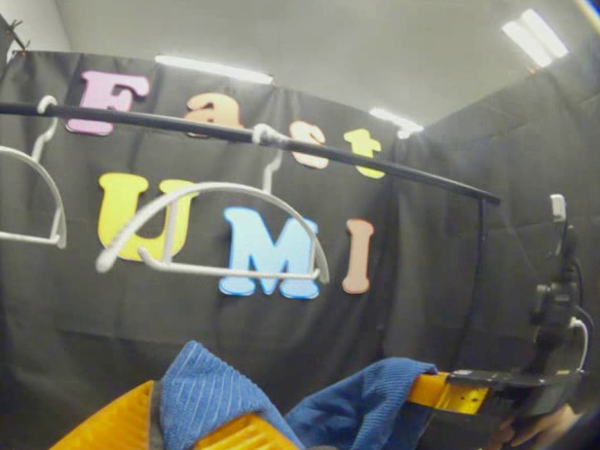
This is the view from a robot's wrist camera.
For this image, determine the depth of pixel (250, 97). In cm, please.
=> Roughly 129.1 cm from the viewpoint.
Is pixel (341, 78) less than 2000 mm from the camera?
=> No.
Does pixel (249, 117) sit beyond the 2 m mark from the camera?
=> No.
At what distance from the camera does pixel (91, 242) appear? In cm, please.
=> Somewhere near 80.8 cm.
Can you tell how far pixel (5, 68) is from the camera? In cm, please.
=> Looks like 80.5 cm.
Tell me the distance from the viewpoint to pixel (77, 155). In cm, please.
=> Pixel (77, 155) sits about 88.6 cm away.
